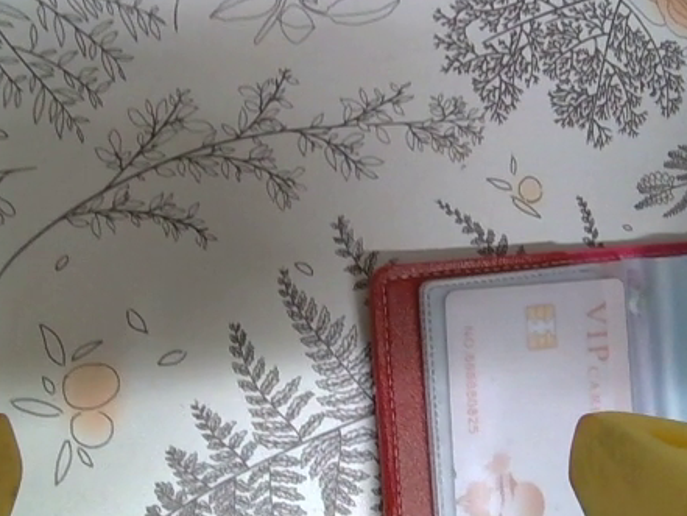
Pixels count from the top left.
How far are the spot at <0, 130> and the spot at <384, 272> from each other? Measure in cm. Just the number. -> 9.9
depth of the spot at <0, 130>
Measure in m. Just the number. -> 0.134
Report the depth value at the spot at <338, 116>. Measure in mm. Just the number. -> 156
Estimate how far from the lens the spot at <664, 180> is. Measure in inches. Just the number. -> 7.3
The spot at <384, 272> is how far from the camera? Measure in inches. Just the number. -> 6.3
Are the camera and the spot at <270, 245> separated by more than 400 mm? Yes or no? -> No
